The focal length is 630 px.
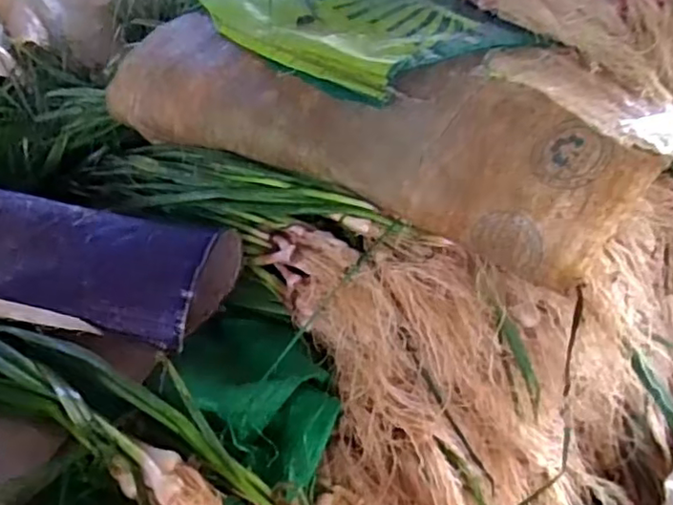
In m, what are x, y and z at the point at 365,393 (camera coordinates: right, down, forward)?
(0.023, 0.113, 0.500)

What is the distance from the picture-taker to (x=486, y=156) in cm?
45.7

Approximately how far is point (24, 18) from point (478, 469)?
38.11 inches

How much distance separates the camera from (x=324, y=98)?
0.552 metres

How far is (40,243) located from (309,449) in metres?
0.318

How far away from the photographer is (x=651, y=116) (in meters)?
0.455

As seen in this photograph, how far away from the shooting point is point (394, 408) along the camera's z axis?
0.493 meters

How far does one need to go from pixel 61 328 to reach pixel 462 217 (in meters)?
0.348

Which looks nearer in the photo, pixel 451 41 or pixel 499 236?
pixel 499 236

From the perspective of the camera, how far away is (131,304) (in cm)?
51.6

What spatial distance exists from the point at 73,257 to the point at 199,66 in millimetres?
242

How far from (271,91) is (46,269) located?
0.856 ft

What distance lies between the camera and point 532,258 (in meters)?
0.440

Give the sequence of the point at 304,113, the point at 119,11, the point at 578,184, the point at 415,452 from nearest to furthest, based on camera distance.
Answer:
1. the point at 578,184
2. the point at 415,452
3. the point at 304,113
4. the point at 119,11

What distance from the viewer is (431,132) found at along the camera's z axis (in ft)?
1.590

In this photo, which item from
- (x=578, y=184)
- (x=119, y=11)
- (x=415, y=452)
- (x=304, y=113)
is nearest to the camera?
(x=578, y=184)

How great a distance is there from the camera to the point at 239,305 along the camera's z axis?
588mm

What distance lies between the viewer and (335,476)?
488mm

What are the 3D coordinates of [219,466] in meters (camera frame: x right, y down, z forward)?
(-0.084, 0.152, 0.441)

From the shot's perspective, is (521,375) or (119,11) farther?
(119,11)

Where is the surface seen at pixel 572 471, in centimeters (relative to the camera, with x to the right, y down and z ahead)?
(25.4, 23.6, 68.3)

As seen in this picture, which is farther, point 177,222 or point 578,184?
point 177,222

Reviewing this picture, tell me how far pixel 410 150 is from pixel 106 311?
0.282 metres
